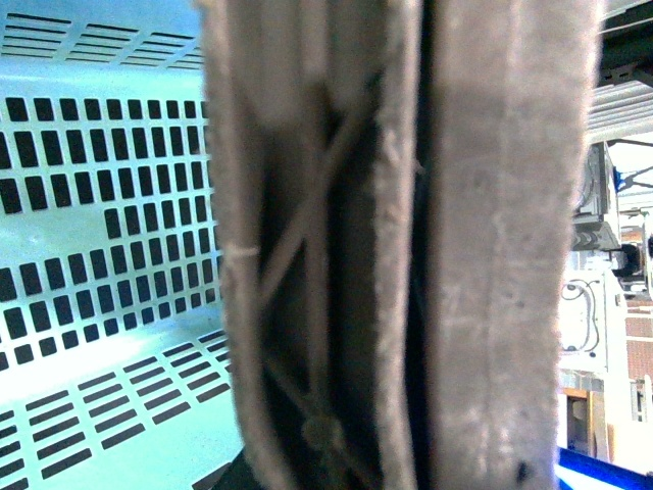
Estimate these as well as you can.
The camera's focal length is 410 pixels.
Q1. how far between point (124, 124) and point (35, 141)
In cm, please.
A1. 5.2 centimetres.

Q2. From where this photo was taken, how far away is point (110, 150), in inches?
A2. 10.5 inches.

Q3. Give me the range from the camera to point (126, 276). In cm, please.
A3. 29.0 centimetres.

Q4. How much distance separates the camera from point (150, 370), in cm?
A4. 29.8 centimetres.

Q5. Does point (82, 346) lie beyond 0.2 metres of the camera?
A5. Yes.

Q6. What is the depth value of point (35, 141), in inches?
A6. 9.4 inches.

